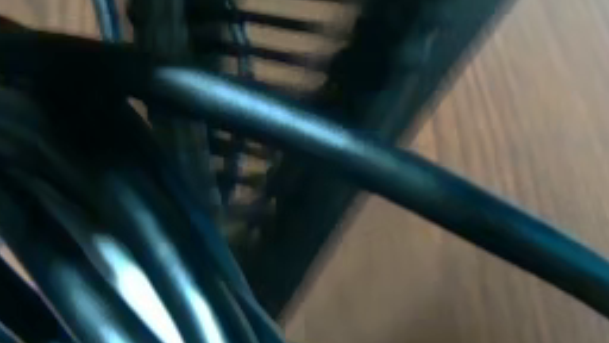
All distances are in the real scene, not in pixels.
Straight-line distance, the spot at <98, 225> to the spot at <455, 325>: 29.0 cm.
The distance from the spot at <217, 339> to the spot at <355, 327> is 26.5 cm.
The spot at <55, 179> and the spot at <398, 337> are 27.2 cm apart.
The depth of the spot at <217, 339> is 7.2 cm.
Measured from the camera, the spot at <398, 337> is 33.5 cm away.
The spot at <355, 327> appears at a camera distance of 33.0 cm.
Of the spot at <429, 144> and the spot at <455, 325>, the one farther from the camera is the spot at <429, 144>.
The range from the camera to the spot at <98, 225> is 8.0 cm.
